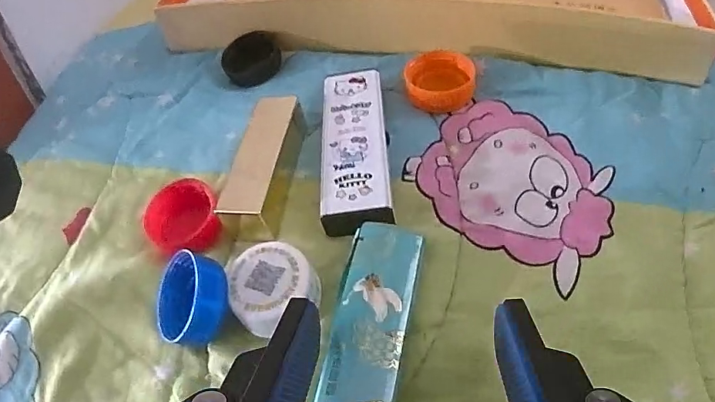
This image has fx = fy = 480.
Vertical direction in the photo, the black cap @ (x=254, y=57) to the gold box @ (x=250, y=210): down.
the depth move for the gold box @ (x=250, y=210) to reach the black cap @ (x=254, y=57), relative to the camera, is farther
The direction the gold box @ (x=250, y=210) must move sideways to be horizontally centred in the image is right.
